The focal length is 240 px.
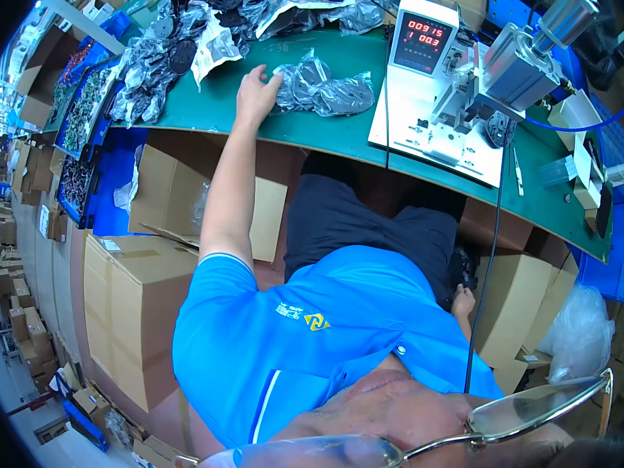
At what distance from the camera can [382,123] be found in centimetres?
41.7

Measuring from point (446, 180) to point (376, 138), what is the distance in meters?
0.168

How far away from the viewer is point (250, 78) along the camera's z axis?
395 mm

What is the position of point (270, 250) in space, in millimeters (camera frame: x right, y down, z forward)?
(-152, 60, 864)

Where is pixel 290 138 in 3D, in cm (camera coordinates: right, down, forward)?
(-4.6, -19.9, 47.7)

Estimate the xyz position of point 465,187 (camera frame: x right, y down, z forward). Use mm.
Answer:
(321, -98, 422)

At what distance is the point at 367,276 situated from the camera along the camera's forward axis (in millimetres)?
379

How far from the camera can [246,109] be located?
0.392 meters

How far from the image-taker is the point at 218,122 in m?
0.513

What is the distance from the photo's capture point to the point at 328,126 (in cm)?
46.1

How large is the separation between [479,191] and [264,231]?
0.677m

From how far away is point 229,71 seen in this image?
19.91 inches

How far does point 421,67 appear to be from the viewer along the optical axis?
0.382 meters

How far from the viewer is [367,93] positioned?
1.431ft

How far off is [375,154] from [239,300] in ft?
1.206
